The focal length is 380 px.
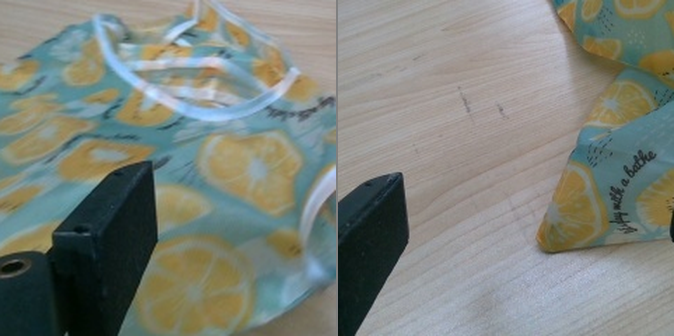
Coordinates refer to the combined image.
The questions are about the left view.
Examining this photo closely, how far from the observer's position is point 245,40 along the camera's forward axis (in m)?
0.295

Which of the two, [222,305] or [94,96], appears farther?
[94,96]

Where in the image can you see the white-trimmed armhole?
(324, 191)

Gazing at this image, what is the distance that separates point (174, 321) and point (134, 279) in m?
0.110

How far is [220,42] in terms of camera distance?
0.305 meters

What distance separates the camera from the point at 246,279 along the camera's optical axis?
18.1cm

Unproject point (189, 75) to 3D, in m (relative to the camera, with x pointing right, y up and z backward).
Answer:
(0.018, 0.072, -0.294)

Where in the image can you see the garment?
[251,172]

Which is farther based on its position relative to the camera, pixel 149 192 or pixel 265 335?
pixel 265 335

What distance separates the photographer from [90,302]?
0.073m

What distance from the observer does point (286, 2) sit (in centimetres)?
34.1

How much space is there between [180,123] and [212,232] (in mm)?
105

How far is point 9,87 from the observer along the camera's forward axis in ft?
1.176

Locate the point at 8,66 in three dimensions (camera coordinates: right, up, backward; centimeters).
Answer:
(-14.3, 9.3, -37.9)

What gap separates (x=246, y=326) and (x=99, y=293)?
0.129 meters

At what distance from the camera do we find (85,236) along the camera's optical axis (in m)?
0.069

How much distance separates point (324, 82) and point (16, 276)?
0.261 meters

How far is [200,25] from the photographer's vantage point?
33.0 centimetres

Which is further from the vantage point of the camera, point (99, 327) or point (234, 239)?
point (234, 239)
